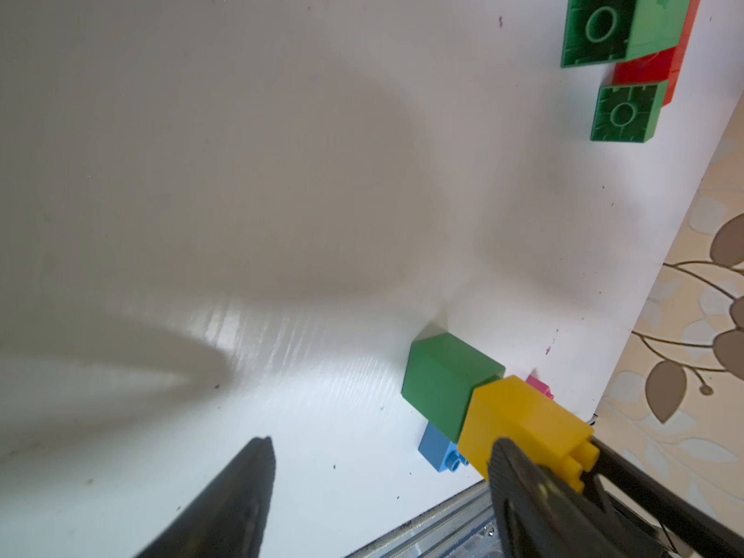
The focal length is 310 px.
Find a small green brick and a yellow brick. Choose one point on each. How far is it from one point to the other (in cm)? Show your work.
Small green brick: pixel (450, 368), depth: about 14.8 cm
Yellow brick: pixel (512, 411), depth: about 13.1 cm
Difference in the image plane: about 2.5 cm
Depth difference = 14.8 - 13.1 = 1.7 cm
Straight-line distance = sqrt(difference in the image plane^2 + depth difference^2) = sqrt(2.5^2 + 1.7^2) = 3.0 cm
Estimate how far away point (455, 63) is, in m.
0.120
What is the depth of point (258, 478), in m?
0.084
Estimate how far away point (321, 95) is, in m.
0.093
